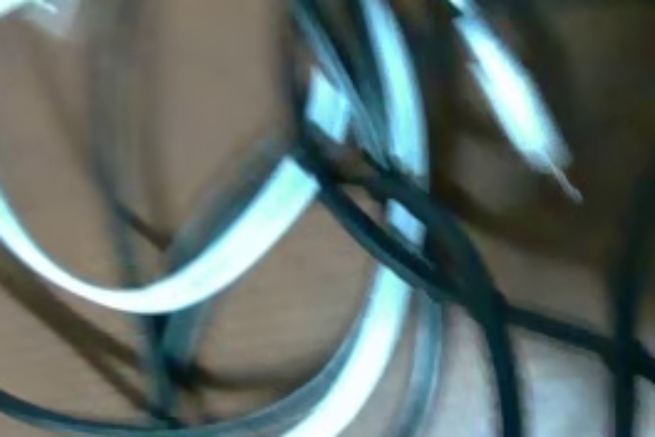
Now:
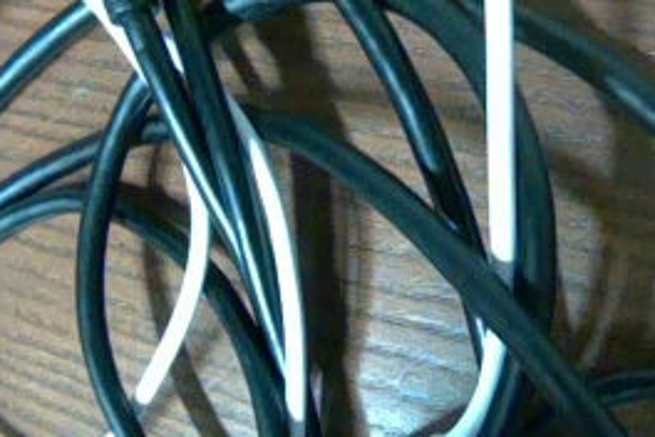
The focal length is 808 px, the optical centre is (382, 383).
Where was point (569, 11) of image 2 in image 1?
out of view
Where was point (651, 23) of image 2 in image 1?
out of view
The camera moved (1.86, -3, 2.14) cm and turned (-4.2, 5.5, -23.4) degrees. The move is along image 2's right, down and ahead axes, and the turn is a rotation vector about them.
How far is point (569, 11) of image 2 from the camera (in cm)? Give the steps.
In image 1: out of view, so can't triangulate
Estimated depth ~ 10.9 cm
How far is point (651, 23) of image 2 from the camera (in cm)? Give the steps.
In image 1: out of view, so can't triangulate
Estimated depth ~ 10.5 cm
